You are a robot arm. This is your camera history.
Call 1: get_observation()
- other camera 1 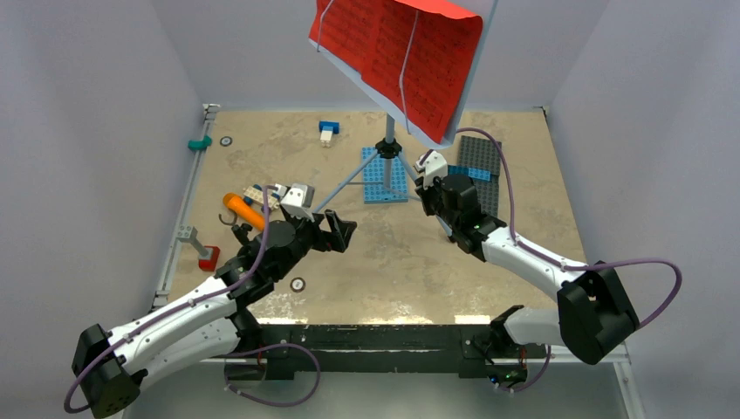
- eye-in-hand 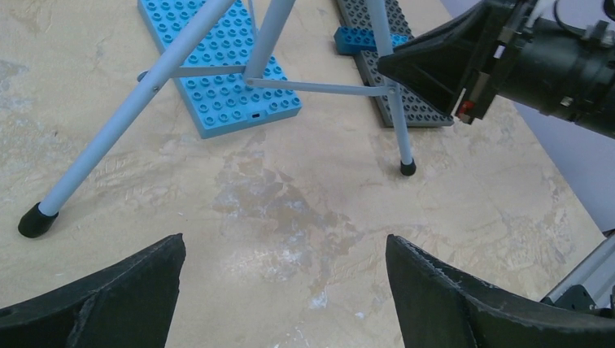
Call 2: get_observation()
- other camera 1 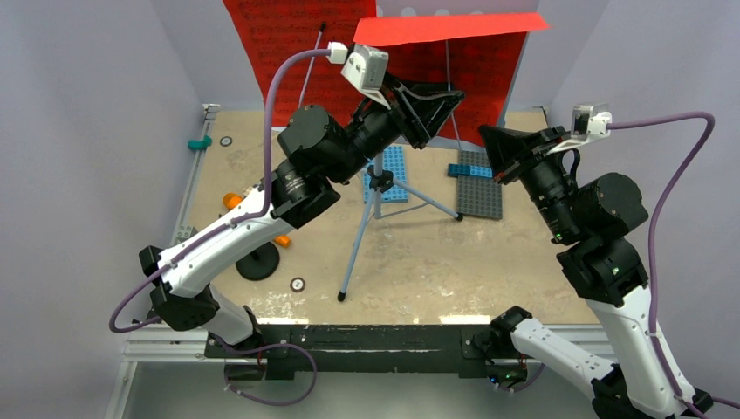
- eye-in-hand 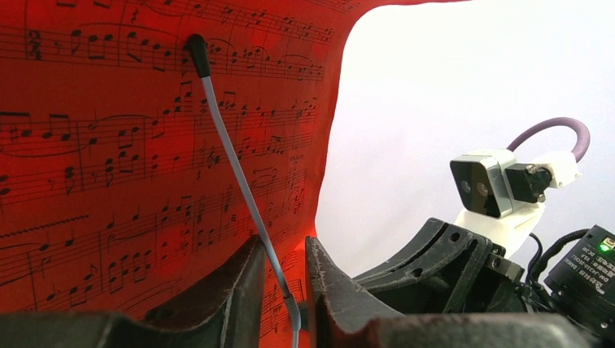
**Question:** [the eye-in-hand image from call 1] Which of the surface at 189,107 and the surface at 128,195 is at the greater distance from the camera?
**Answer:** the surface at 189,107

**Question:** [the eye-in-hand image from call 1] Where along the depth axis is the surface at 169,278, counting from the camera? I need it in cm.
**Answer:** about 12.7 cm

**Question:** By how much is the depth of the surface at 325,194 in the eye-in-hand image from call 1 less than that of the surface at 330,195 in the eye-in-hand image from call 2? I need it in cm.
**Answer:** 25.6 cm

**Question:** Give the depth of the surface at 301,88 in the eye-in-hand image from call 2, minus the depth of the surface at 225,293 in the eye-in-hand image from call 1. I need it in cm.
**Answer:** -14.3 cm

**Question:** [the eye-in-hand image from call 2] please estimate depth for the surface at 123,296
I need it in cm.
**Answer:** about 12.1 cm

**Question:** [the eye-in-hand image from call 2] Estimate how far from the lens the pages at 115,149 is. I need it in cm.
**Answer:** about 10.3 cm

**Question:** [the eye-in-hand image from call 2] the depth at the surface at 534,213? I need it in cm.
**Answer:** about 21.9 cm

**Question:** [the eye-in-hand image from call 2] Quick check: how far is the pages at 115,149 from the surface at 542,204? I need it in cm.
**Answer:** about 23.9 cm

